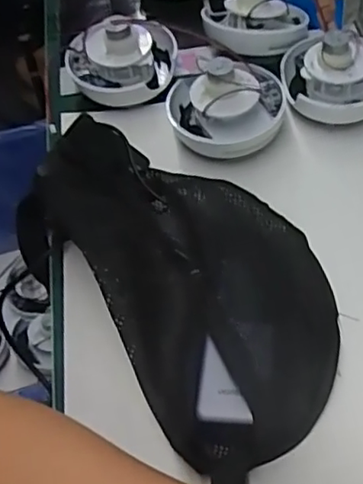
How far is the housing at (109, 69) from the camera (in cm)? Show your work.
Edges: (64, 60), (176, 60)
Actual span ≈ 11.1 cm
Span in pixels = 176 - 64 = 112 px
Focal length ≈ 600 px
Depth = focal length × actual span / span in pixels = 600 × 11.1 / 112 = 59.5 cm
